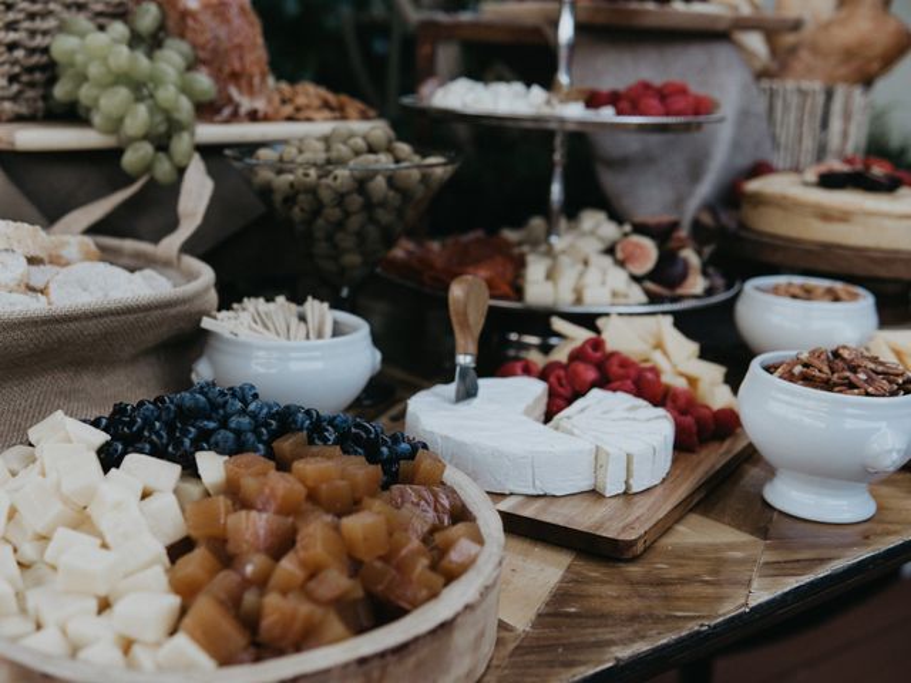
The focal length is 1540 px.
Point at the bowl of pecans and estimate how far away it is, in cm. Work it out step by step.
Position in the image: (803, 313)
Edges: (735, 312), (876, 313)
Apparent size = sqrt((876 - 735)**2 + (313 - 312)**2) = 141 px
Physical size ~ 11.9 cm
Distance from the camera = focal length * physical size / apparent size = 1540 * 11.9 / 141 = 130.0 cm
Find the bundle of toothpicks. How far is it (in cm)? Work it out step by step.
Position in the image: (274, 320)
Edges: (202, 320), (332, 320)
Apparent size = 332 - 202 = 130 px
Physical size ~ 9.7 cm
Distance from the camera = focal length * physical size / apparent size = 1540 * 9.7 / 130 = 114.9 cm
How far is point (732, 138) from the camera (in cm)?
175.1
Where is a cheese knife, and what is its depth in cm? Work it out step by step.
Position in the image: (467, 330)
Edges: (464, 400), (469, 275)
Apparent size = sqrt((469 - 464)**2 + (400 - 275)**2) = 125 px
Physical size ~ 9.2 cm
Distance from the camera = focal length * physical size / apparent size = 1540 * 9.2 / 125 = 113.3 cm
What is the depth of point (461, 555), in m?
0.885
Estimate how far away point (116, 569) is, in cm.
85.0
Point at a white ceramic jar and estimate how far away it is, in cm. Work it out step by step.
Position in the image: (296, 364)
Edges: (194, 366), (380, 363)
Apparent size = sqrt((380 - 194)**2 + (366 - 363)**2) = 186 px
Physical size ~ 13.6 cm
Distance from the camera = focal length * physical size / apparent size = 1540 * 13.6 / 186 = 112.6 cm
